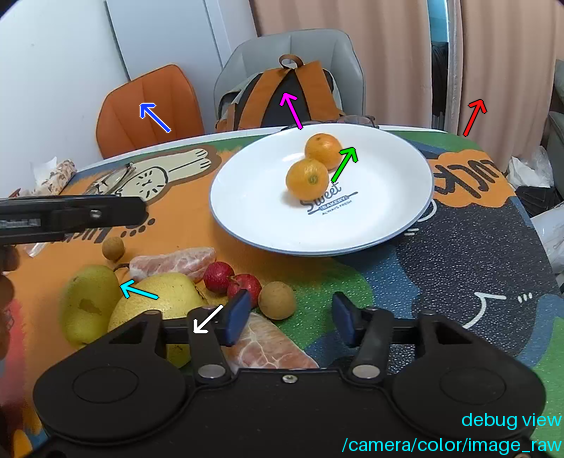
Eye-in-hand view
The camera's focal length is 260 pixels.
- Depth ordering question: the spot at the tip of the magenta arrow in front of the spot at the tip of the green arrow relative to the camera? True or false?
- False.
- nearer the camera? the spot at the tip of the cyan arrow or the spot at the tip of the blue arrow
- The spot at the tip of the cyan arrow.
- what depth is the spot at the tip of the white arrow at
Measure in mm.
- 77 millimetres.
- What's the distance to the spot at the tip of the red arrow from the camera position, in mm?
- 1062 millimetres.
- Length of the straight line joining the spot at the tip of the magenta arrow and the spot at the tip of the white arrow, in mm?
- 659 millimetres.
